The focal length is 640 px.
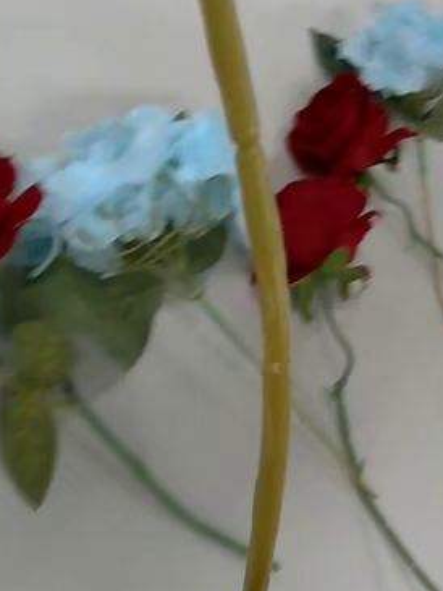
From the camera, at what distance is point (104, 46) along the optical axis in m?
0.432

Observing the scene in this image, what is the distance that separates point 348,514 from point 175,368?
161mm

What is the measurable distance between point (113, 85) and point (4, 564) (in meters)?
0.298

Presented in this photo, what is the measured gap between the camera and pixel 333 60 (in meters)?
0.563

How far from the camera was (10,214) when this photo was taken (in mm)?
292

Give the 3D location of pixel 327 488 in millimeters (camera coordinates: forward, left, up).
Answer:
(425, -72, -132)

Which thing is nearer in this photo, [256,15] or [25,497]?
[25,497]

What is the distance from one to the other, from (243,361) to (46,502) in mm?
153

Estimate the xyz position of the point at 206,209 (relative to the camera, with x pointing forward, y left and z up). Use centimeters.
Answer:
(38.1, 0.9, 5.1)

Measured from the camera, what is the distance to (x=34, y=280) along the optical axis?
1.066 feet

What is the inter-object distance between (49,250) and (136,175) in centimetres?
5.9

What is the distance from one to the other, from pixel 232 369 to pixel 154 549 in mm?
121

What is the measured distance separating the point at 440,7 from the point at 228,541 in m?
0.611

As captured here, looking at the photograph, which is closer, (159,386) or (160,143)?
(160,143)

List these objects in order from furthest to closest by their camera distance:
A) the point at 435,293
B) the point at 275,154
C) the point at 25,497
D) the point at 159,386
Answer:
the point at 435,293, the point at 275,154, the point at 159,386, the point at 25,497

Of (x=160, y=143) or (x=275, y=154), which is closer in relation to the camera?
(x=160, y=143)

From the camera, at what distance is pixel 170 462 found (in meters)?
0.369

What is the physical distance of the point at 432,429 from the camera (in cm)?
49.7

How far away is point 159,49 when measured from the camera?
1.501 feet

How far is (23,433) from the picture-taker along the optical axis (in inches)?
12.83

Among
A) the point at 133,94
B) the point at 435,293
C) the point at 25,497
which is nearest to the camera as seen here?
the point at 25,497

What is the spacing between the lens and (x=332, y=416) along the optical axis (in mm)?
446

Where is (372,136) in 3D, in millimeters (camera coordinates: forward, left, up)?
(458, -109, 114)
